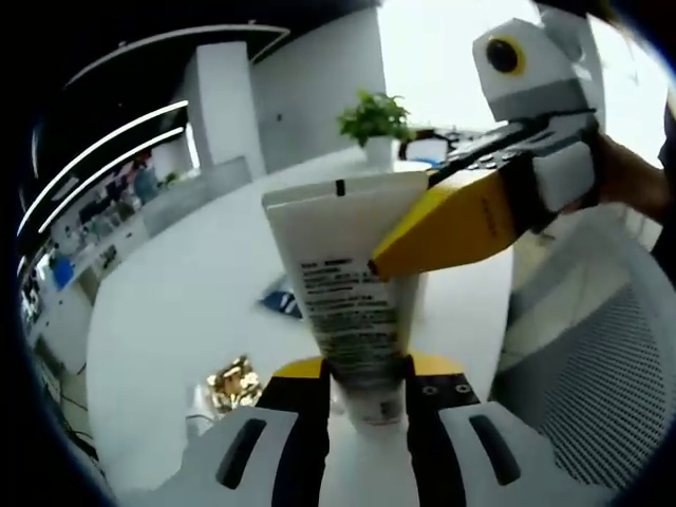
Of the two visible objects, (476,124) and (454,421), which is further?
(476,124)

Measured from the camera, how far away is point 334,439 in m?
0.146

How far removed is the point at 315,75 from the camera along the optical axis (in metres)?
1.945

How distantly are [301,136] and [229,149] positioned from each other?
3.132 ft

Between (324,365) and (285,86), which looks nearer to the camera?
(324,365)

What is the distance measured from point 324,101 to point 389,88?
80.1 centimetres

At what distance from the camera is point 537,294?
8.52 inches

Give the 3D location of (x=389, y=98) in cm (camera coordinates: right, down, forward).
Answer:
(13.4, -74.3, 83.2)

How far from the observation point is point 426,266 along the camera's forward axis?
2.47 inches

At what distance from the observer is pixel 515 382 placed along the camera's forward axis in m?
0.159

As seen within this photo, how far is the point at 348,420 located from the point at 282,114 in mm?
3276

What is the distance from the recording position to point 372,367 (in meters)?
0.098

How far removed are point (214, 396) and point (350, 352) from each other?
0.208m

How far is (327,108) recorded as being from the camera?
7.094ft

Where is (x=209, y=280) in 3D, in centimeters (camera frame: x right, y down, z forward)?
(-28.8, 3.8, 35.8)

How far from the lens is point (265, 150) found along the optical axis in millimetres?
2898

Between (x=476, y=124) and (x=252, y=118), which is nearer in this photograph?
(x=476, y=124)

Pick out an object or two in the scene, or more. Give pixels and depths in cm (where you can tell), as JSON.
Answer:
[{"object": "white mesh chair", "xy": [602, 359]}, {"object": "white table", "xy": [180, 317], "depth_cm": 28.2}, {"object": "potted plant", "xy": [375, 121], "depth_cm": 80.4}, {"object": "white squeeze tube", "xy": [338, 275], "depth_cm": 7.1}]
